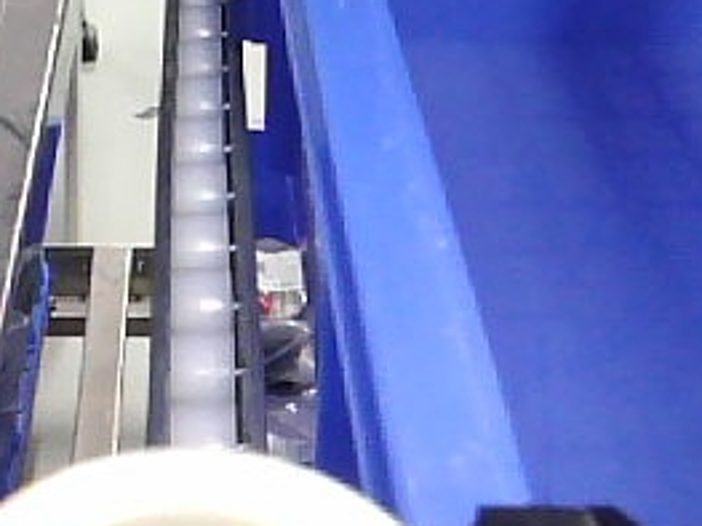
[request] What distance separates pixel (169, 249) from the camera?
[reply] The camera is 48.8 centimetres from pixel (169, 249).
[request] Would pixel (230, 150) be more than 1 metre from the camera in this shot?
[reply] No
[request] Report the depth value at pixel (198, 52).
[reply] Pixel (198, 52) sits about 60.2 centimetres away.
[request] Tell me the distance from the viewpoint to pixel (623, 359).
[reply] The camera is 44.0 centimetres from pixel (623, 359).
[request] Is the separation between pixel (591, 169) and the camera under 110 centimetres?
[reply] Yes
